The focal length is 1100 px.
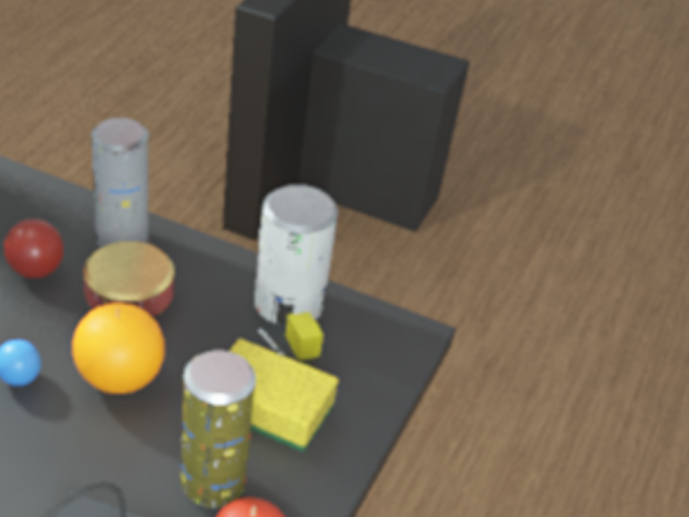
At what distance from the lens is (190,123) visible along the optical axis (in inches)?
113.88

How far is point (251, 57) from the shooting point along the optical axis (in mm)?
2264

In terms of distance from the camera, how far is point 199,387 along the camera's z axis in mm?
794

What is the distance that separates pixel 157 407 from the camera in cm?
94.9

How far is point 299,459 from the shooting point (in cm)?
92.6

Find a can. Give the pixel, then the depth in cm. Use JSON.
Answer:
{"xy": [215, 427], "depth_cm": 80.7}

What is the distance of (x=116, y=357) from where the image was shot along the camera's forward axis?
908 millimetres
